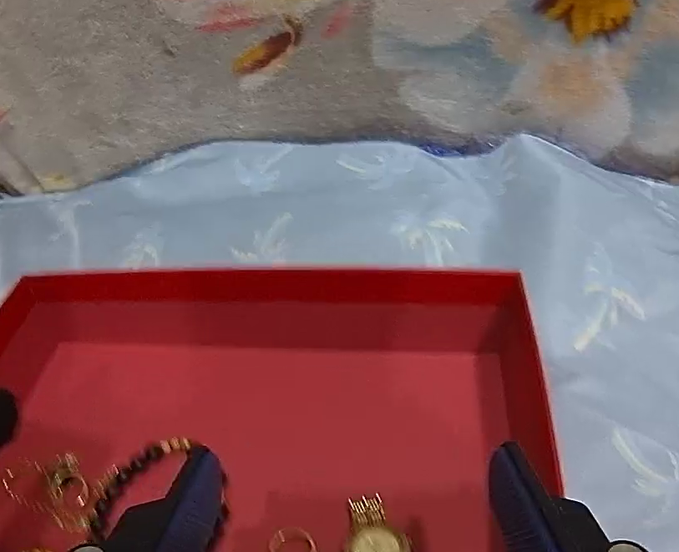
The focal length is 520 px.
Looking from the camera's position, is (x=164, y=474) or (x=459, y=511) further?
(x=164, y=474)

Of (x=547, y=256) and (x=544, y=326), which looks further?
(x=547, y=256)

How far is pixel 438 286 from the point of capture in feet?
0.683

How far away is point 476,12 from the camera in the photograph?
0.266 metres

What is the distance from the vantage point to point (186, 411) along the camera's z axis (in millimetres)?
218

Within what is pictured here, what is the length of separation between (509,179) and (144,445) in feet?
0.796

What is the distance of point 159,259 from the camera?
29.4 cm

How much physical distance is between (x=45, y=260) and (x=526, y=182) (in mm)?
310

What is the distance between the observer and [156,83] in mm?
340

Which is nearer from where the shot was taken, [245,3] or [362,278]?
[362,278]

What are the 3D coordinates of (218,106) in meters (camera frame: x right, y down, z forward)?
(-0.086, -0.122, 0.351)

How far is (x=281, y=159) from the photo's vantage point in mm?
353

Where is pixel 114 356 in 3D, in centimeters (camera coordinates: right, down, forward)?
(-11.6, 3.9, 24.7)

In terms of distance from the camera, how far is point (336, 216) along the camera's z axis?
0.967 ft

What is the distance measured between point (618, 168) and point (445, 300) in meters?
0.201

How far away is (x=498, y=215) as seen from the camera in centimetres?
27.5

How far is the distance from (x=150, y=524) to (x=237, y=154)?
31.0cm

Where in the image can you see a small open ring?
(293,551)
